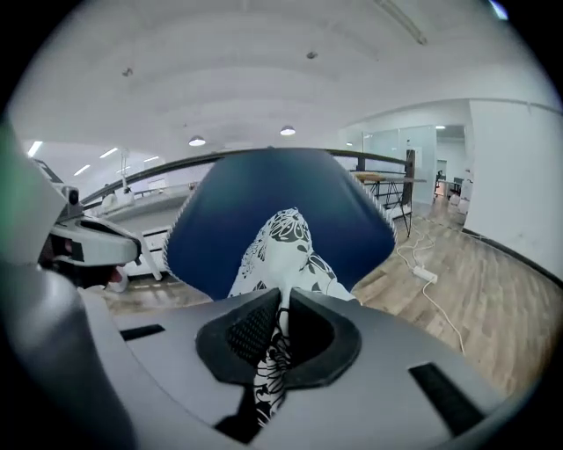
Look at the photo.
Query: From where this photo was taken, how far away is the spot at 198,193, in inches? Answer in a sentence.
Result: The camera sees the spot at 198,193 at a depth of 9.3 inches.
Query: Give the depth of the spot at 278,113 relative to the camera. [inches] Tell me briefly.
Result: The spot at 278,113 sits 175.3 inches from the camera.
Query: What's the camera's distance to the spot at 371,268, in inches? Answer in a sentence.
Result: Along the camera's viewing axis, the spot at 371,268 is 10.7 inches out.
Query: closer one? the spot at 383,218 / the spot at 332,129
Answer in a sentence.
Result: Comparing the spot at 383,218 with the spot at 332,129, the nearer to the camera is the spot at 383,218.
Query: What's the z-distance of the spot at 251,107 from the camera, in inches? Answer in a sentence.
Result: The spot at 251,107 lies at roughly 151.0 inches from the camera.
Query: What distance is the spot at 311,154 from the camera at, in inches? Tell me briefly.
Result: The depth at the spot at 311,154 is 9.7 inches.
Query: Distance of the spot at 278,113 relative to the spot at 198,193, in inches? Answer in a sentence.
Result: Measured point to point, the spot at 198,193 and the spot at 278,113 are 238.8 inches apart.
